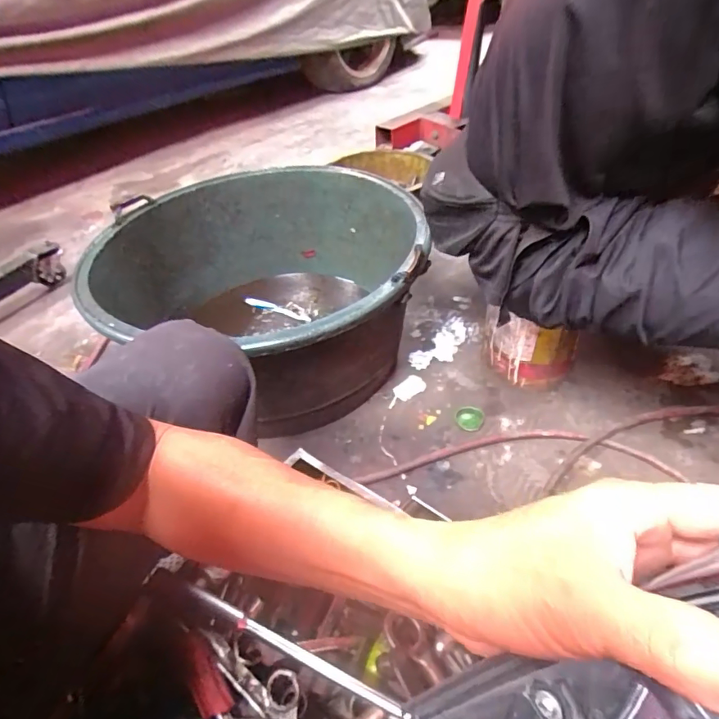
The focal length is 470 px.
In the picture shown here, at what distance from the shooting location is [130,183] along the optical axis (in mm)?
1734

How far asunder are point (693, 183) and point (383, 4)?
2.22 meters

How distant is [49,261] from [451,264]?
101.5cm

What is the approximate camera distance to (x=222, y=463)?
311mm

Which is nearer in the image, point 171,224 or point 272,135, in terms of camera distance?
point 171,224

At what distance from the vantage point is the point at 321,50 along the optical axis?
2.09 metres

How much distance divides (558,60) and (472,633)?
18.97 inches

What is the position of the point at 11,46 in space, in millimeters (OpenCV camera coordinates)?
(-1061, -953, 1429)

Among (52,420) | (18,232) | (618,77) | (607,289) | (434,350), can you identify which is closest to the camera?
(52,420)

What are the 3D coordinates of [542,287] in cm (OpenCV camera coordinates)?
(21.8, -8.6, 55.8)

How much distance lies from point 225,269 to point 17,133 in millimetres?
1113

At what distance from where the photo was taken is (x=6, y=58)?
142.4cm

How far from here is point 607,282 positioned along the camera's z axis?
1.701 ft

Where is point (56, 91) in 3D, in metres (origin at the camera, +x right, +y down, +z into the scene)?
(-0.994, -0.881, 1.543)

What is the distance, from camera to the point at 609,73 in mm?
395

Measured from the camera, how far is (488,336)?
829mm

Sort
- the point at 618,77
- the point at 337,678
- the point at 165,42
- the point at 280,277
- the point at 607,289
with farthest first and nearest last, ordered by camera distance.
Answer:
1. the point at 165,42
2. the point at 280,277
3. the point at 607,289
4. the point at 337,678
5. the point at 618,77

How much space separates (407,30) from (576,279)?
2.40 m

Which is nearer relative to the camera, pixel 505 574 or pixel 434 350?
pixel 505 574

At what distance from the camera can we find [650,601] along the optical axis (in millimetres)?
152

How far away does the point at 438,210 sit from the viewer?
653mm

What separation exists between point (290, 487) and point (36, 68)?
1.84 m

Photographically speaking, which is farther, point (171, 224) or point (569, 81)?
point (171, 224)
